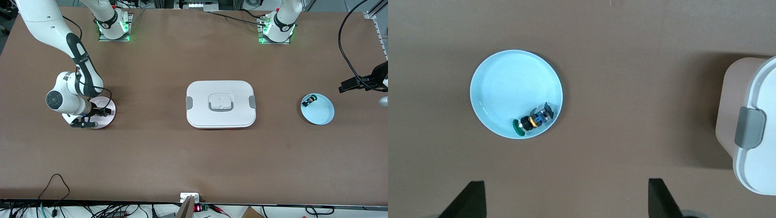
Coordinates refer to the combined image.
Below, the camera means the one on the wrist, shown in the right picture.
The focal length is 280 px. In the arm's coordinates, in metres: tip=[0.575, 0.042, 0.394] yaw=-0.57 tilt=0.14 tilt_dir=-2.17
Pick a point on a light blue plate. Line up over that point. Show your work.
Light blue plate: at (509, 85)
Going straight down, the gripper lands at: (582, 66)
Error right in the image ≈ -0.149 m
Error up in the image ≈ -0.038 m
Image right, in the arm's axes = (cos(yaw), sin(yaw)) = (cos(-0.57), sin(-0.57)) = (0.842, -0.540)
Image up, in the arm's axes = (-sin(yaw), cos(yaw)) = (0.540, 0.842)
Move = error right × image right + error up × image up = -0.149 × (0.842, -0.540) + (-0.038) × (0.540, 0.842) = (-0.146, 0.048) m
Target = tip + move = (0.575, 0.042) + (-0.146, 0.048) = (0.429, 0.090) m
Distance to move = √((-0.146)² + 0.048²) = 0.154 m
Lined up before the move (within 0.02 m)? 0.154 ≥ 0.02, so no
